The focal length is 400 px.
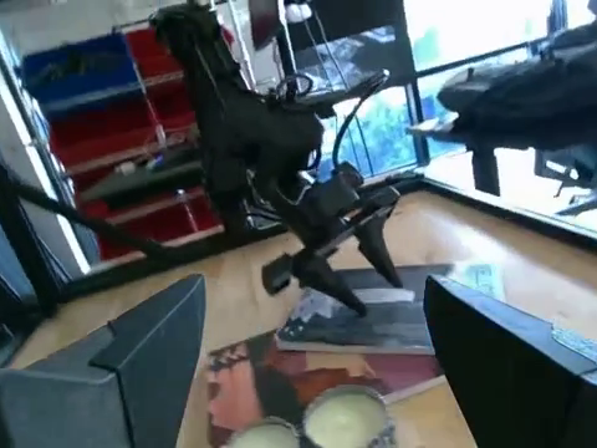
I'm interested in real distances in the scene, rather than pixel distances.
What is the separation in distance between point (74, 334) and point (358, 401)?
1.619 feet

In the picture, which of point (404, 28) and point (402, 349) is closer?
point (402, 349)

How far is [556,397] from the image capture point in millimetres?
62

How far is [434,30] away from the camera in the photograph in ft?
11.837

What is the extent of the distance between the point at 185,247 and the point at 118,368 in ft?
2.374

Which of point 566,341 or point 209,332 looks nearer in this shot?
point 566,341

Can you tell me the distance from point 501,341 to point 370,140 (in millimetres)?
3879

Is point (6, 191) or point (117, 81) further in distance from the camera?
point (117, 81)

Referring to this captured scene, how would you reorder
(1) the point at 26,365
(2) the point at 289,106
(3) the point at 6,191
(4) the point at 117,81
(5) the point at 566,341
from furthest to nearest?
(4) the point at 117,81
(3) the point at 6,191
(1) the point at 26,365
(2) the point at 289,106
(5) the point at 566,341

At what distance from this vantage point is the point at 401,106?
379.2 cm

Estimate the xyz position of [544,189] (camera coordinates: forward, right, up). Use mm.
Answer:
(2126, 1277, 178)

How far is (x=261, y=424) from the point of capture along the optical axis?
11.29 inches

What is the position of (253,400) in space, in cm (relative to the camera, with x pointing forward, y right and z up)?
(36.2, -4.1, -15.9)

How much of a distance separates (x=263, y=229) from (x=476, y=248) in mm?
388

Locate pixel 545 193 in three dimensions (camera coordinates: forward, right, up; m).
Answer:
(2.125, 1.283, 0.159)

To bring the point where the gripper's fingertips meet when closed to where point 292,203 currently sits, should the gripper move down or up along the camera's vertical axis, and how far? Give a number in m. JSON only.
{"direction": "up", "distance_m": 0.041}

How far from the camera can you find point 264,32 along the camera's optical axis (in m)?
1.262

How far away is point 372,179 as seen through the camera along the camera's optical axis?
2.937ft

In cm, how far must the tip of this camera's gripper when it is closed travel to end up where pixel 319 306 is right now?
37.7

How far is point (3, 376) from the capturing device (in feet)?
0.125

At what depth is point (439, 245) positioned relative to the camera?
0.558 meters

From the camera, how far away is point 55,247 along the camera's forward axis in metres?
2.932

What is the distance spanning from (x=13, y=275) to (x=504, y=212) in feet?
10.591

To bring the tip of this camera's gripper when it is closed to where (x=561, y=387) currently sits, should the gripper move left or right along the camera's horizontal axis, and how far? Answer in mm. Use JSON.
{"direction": "right", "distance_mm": 32}

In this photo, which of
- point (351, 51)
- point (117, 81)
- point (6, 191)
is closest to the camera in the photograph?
point (6, 191)

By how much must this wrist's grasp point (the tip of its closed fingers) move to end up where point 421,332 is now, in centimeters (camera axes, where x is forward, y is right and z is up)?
(27.9, 11.0, -8.5)

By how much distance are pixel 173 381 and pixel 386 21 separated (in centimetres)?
390.2
